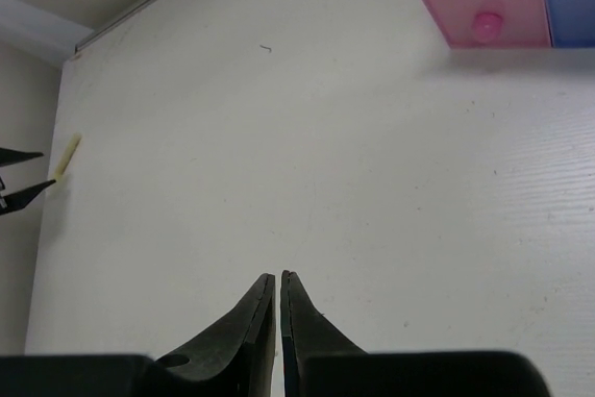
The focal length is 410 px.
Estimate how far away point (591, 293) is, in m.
0.25
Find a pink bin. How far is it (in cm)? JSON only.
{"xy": [498, 11], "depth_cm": 26.6}
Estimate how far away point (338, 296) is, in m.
0.35
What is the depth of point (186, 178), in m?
0.50
